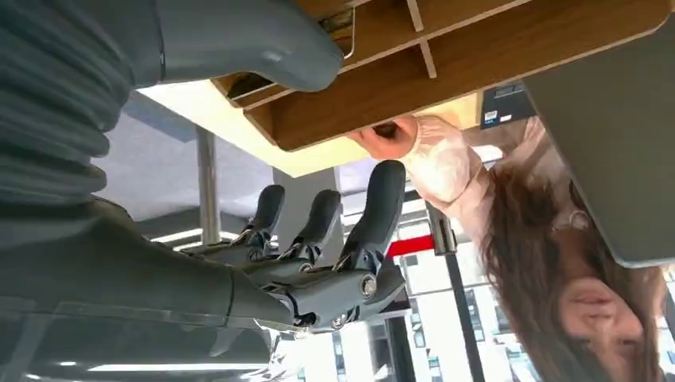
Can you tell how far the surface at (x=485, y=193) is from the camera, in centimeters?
approx. 65.3 centimeters

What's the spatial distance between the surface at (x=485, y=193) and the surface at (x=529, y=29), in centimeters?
approx. 53.2 centimeters

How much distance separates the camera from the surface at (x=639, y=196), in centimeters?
approx. 17.4 centimeters

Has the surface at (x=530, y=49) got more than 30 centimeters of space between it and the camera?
no

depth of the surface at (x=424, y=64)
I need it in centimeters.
approx. 18.1 centimeters

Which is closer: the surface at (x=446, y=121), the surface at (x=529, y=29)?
the surface at (x=529, y=29)

